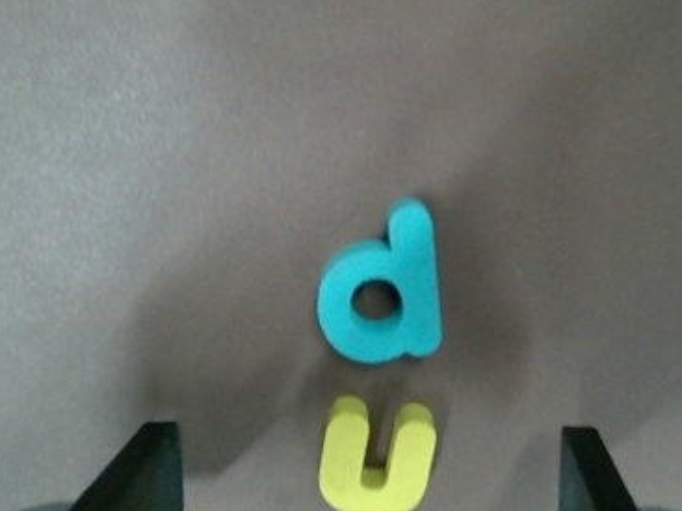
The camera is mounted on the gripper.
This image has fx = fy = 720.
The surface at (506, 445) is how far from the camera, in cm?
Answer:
16.2 cm.
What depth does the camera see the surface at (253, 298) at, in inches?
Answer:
6.0 in.
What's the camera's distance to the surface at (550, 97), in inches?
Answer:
5.5 in.
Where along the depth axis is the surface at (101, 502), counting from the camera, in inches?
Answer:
5.1 in.
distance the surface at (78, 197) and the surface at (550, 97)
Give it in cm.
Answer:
9.6 cm.
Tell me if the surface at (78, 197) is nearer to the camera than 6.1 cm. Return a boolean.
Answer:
False
